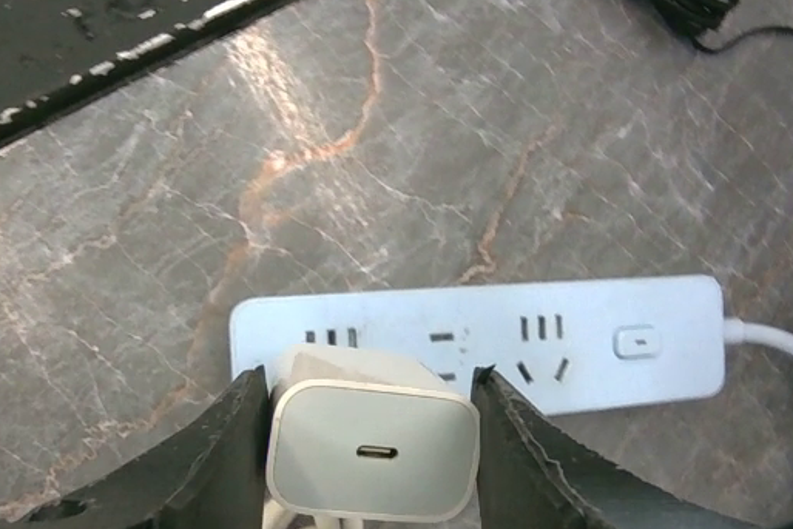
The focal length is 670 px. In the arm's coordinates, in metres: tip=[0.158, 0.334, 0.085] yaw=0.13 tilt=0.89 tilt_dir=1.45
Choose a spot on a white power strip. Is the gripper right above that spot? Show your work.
White power strip: at (600, 344)
Going straight down, the gripper lands at: (370, 371)
Offset right in the picture ≈ 0.095 m
Offset up in the picture ≈ -0.002 m
Picture right, in the arm's axes = (cos(yaw), sin(yaw)) = (cos(0.13), sin(0.13)) = (0.992, 0.130)
Picture up, in the arm's axes = (-sin(yaw), cos(yaw)) = (-0.130, 0.992)
Move = offset right × picture right + offset up × picture up = 0.095 × (0.992, 0.130) + (-0.002) × (-0.130, 0.992) = (0.095, 0.010) m
New position = tip + move = (0.158, 0.334) + (0.095, 0.010) = (0.253, 0.344) m
Distance to move = √(0.095² + 0.010²) = 0.096 m
Lined up (within 0.02 m)? 0.096 ≥ 0.02, so no
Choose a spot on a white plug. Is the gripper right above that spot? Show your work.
White plug: at (374, 448)
Going straight down, the gripper lands at: (370, 371)
Offset right in the picture ≈ -0.006 m
Offset up in the picture ≈ -0.011 m
Picture right, in the arm's axes = (cos(yaw), sin(yaw)) = (cos(0.13), sin(0.13)) = (0.992, 0.130)
Picture up, in the arm's axes = (-sin(yaw), cos(yaw)) = (-0.130, 0.992)
Move = offset right × picture right + offset up × picture up = -0.006 × (0.992, 0.130) + (-0.011) × (-0.130, 0.992) = (-0.005, -0.012) m
New position = tip + move = (0.158, 0.334) + (-0.005, -0.012) = (0.153, 0.322) m
Distance to move = √((-0.005)² + (-0.012)²) = 0.013 m
Lined up (within 0.02 m)? 0.013 < 0.02, so yes
